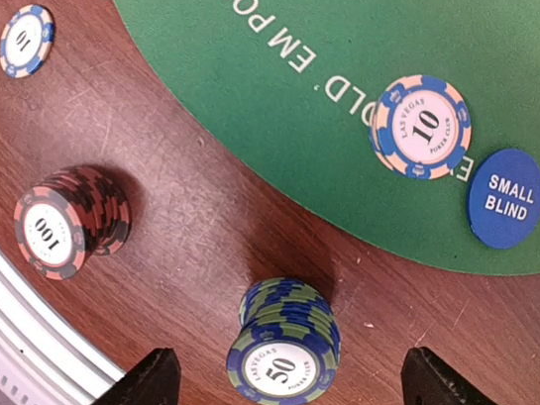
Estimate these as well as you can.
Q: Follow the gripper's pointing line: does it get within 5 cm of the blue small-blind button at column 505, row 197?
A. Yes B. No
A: B.
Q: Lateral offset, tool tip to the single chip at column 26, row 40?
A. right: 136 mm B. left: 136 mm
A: B.
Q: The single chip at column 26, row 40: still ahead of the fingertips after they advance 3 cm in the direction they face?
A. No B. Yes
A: B.
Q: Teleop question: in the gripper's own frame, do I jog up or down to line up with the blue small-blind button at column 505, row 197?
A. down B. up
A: B.
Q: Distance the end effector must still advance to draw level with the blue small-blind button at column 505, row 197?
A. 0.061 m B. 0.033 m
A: A.
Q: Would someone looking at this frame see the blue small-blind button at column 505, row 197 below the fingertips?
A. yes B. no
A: B.
